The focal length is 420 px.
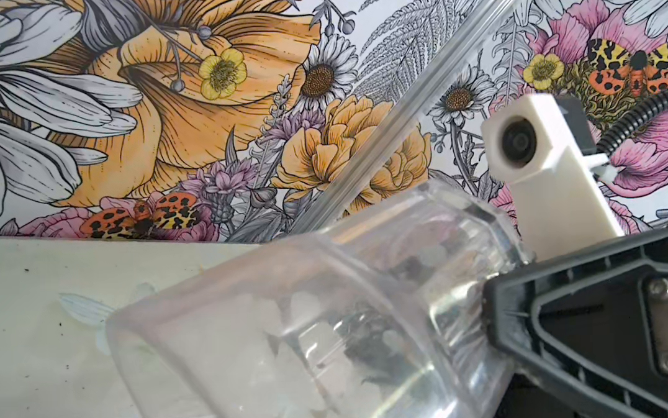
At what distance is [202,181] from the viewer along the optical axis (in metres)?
0.652

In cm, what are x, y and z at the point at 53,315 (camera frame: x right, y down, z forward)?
(-27.1, 10.3, 48.2)

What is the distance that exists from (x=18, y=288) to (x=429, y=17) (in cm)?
61.3

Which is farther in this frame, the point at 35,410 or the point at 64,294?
the point at 64,294

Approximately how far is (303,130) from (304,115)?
2.8 cm

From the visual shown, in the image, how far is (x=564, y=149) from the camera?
0.170 meters

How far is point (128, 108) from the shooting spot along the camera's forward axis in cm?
51.2

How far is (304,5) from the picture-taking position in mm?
539

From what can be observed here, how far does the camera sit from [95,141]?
521mm

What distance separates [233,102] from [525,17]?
1.637 ft

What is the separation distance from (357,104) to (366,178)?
0.160 metres

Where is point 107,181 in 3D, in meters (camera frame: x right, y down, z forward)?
(-0.257, -0.027, 0.566)

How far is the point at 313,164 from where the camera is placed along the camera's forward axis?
777 mm

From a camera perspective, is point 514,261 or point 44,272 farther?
point 44,272

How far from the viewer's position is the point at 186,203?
2.182ft

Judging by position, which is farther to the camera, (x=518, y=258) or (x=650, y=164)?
(x=650, y=164)

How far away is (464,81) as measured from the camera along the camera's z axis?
743 millimetres
